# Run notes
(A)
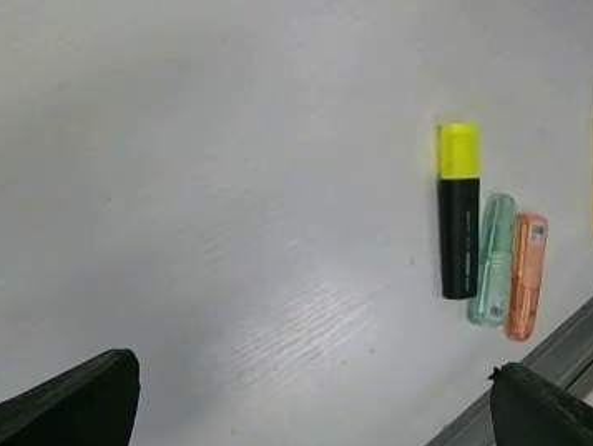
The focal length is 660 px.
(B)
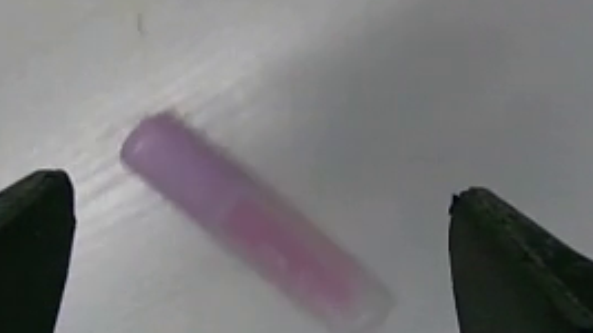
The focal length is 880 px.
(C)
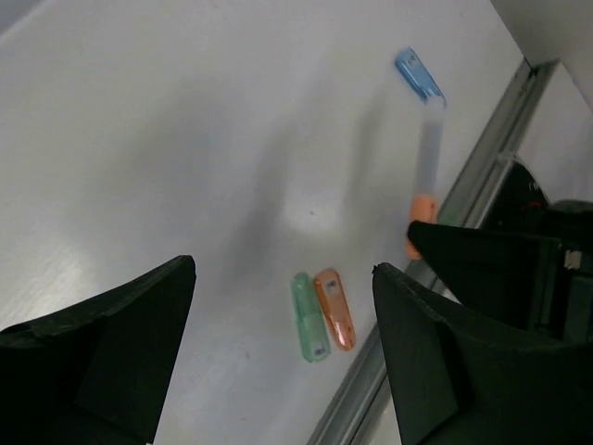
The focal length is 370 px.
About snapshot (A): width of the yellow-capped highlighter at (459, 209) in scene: 25 mm
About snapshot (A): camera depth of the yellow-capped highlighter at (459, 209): 388 mm
